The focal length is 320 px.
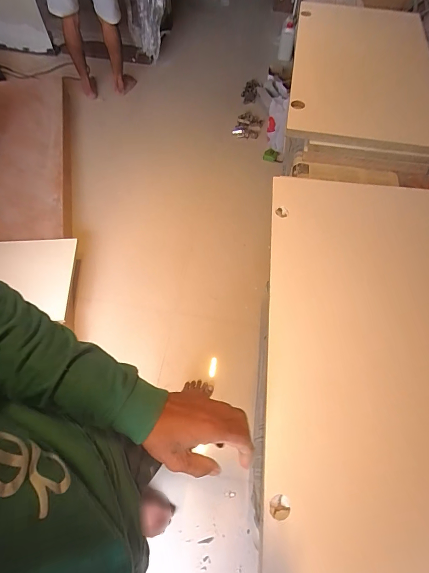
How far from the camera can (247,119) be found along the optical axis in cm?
193.3

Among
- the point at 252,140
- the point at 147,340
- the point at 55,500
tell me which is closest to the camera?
the point at 55,500

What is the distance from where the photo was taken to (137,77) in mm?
2333

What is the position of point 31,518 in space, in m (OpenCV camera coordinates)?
(-0.140, 0.178, 0.240)

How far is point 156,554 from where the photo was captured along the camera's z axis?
3.244 feet

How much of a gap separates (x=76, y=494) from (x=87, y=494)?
0.02m

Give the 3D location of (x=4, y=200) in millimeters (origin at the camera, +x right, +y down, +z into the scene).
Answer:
(-1045, -427, 1629)

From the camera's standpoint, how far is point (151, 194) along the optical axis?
6.497ft

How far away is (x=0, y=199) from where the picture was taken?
163.6cm

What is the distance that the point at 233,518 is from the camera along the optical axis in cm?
103.0

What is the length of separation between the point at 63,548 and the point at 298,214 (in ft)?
1.96

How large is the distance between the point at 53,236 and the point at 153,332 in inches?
25.06

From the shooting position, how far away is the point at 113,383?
350 mm

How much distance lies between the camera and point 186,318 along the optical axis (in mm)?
1503

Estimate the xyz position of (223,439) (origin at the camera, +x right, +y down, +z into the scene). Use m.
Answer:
(0.011, 0.180, 0.366)

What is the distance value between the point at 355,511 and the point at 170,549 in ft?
2.74

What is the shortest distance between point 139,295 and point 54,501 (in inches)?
52.59

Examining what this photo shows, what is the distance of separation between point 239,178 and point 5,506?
6.043ft

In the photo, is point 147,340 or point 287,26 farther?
point 287,26

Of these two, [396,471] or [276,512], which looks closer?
[276,512]

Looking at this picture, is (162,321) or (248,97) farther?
(248,97)

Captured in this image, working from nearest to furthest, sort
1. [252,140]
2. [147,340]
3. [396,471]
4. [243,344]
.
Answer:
1. [396,471]
2. [243,344]
3. [147,340]
4. [252,140]

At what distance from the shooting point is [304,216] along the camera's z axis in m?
0.63
